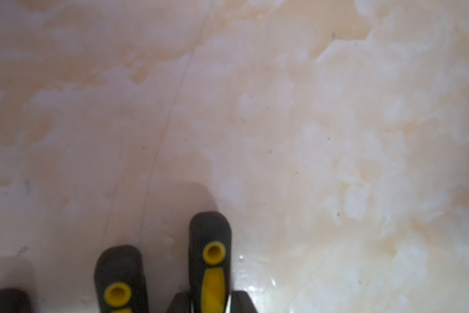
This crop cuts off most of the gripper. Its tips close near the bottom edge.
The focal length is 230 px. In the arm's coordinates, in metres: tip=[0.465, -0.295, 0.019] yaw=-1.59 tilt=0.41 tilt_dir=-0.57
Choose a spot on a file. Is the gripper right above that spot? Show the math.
File: at (209, 241)
Spot straight below the gripper: (208, 303)
Offset right in the image ≈ -0.003 m
Offset up in the image ≈ 0.030 m
Image right, in the arm's axes = (cos(yaw), sin(yaw)) = (cos(-1.59), sin(-1.59)) = (-0.019, -1.000)
Image up, in the arm's axes = (-sin(yaw), cos(yaw)) = (1.000, -0.019)
Move = offset right × image right + offset up × image up = -0.003 × (-0.019, -1.000) + 0.030 × (1.000, -0.019) = (0.030, 0.002) m
Target = tip + move = (0.465, -0.295) + (0.030, 0.002) = (0.495, -0.293) m
Distance to move = √(0.030² + 0.002²) = 0.030 m
Lined up (within 0.02 m)? 0.030 ≥ 0.02, so no
